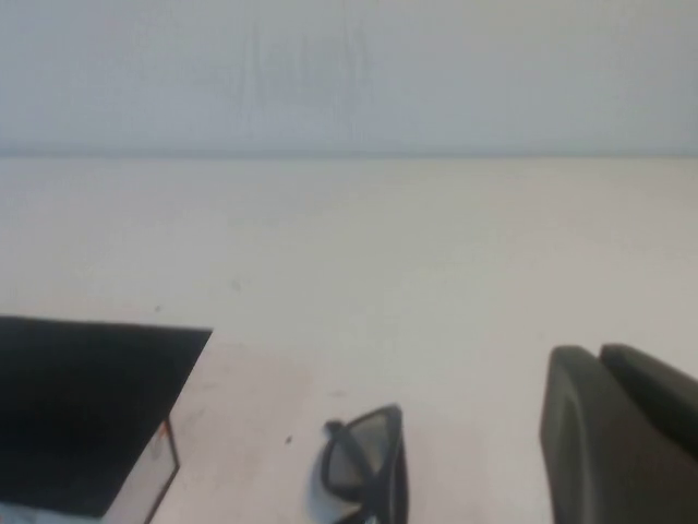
the surface at x=419, y=46 depth - 659 millimetres.
lens-to-surface at x=496, y=99 distance - 676 millimetres.
direct distance the pale wall located at x=349, y=66–the surface at x=224, y=18 - 135 millimetres.
the pale wall located at x=349, y=66 camera depth - 677 millimetres.
est. distance the surface at x=553, y=134 to the surface at x=419, y=46 - 166 millimetres.
more remote of the surface at x=227, y=403 and the surface at x=289, y=203 - The surface at x=289, y=203.
camera-to-surface at x=454, y=365 distance - 395 millimetres.
the surface at x=553, y=134 depth from viewpoint - 684 millimetres.
